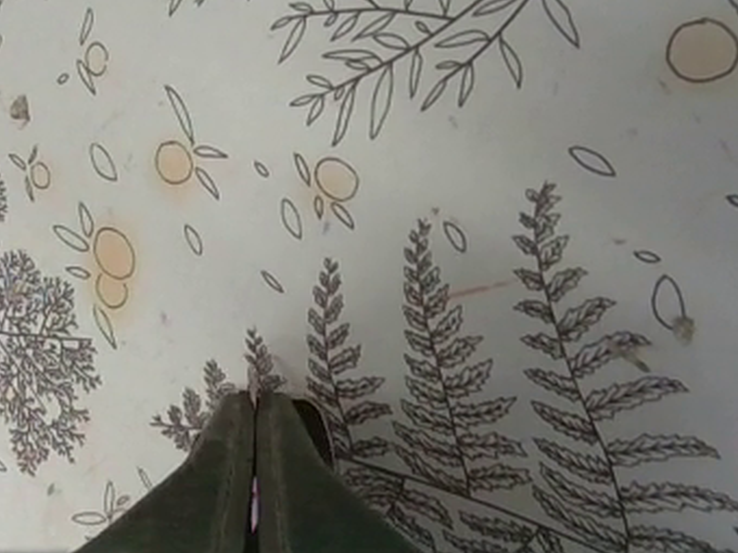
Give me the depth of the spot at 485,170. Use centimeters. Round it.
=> 13 centimeters
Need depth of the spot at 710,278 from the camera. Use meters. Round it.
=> 0.12 meters
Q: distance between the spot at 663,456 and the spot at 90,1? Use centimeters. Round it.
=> 13 centimeters
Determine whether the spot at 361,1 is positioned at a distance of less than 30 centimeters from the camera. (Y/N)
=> Y
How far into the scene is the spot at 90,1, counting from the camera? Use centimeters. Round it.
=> 16 centimeters
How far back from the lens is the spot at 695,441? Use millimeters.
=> 123 millimeters
